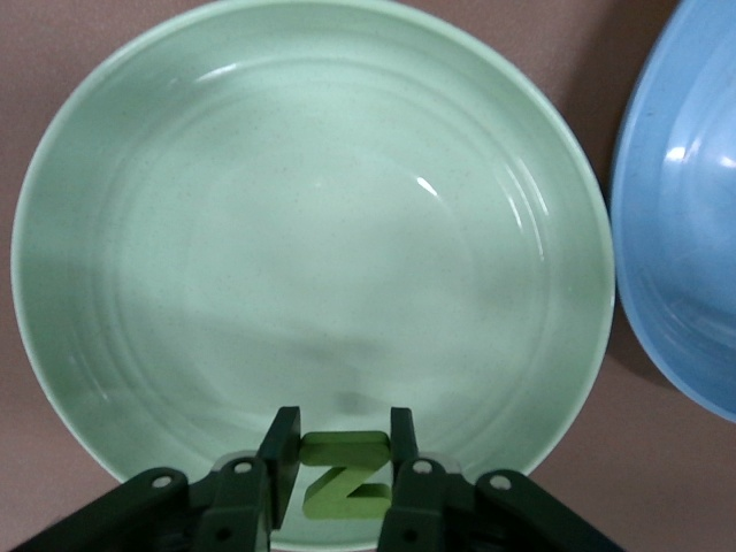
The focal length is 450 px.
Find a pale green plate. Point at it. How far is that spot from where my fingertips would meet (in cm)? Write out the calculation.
Where the fingertips would meet: pixel (343, 449), depth ≈ 16.4 cm
Pale green plate: pixel (317, 206), depth ≈ 15.7 cm
Forward = object depth − fingertip depth = 15.7 − 16.4 = -0.7 cm
Right of the fingertips ≈ -0.9 cm
Down from the fingertips ≈ -8.8 cm
Straight-line distance = √(forward² + right² + down²) = √((-0.7)² + (-0.9)² + (-8.8)²) = 8.9 cm
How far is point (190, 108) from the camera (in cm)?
14.1
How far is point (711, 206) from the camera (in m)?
0.155
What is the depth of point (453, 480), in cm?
11.9
